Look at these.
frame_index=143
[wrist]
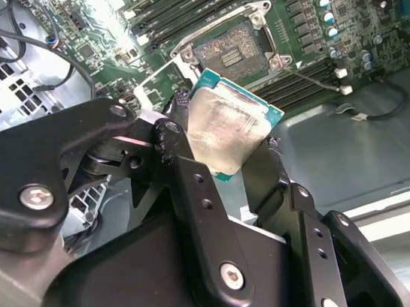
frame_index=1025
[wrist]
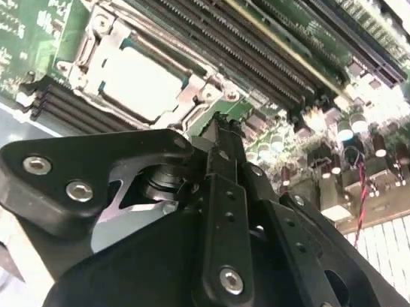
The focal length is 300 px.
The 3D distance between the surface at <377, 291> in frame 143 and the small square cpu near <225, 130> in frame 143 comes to 0.088 metres.
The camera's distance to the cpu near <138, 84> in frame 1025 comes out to 0.178 metres.
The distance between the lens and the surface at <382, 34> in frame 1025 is 0.136 metres.
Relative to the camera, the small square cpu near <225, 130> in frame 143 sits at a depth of 0.147 metres.
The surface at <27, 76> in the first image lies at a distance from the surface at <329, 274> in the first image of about 0.343 metres.
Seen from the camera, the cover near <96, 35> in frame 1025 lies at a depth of 0.161 metres.
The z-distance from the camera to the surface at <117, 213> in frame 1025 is 0.095 metres.
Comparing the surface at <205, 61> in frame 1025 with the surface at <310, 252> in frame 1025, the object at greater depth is the surface at <205, 61> in frame 1025.
